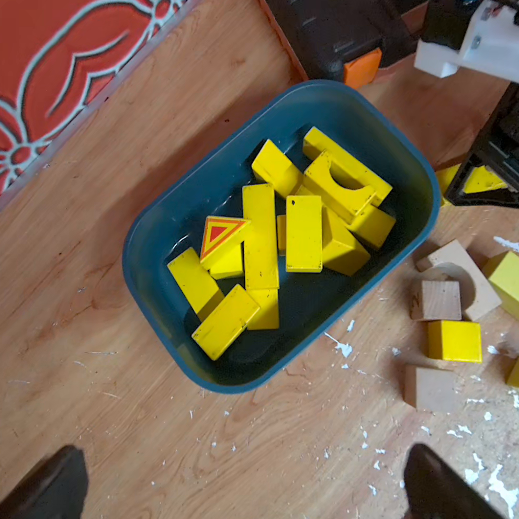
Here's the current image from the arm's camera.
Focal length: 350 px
In photo terms, if a rope tied to the yellow cube near x=454, y=337 is pulled rightwards, does the yellow cube near x=454, y=337 move toward the centre or away from the centre?
=> Away from the centre
Suppose you tipped the photo onto its side so its top edge faced right. Which of the yellow cube near x=454, y=337 or the red-edged triangle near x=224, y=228 would sit nearer the right edge?
=> The red-edged triangle
If this photo were mirrored by mistake, on which side of the yellow cube near x=454, y=337 would the red-edged triangle appear, left or right?
=> Right
Tearing strips off a print of this image starting at its bottom, which of the red-edged triangle or the yellow cube near x=454, y=337 is torn away first?
=> The yellow cube
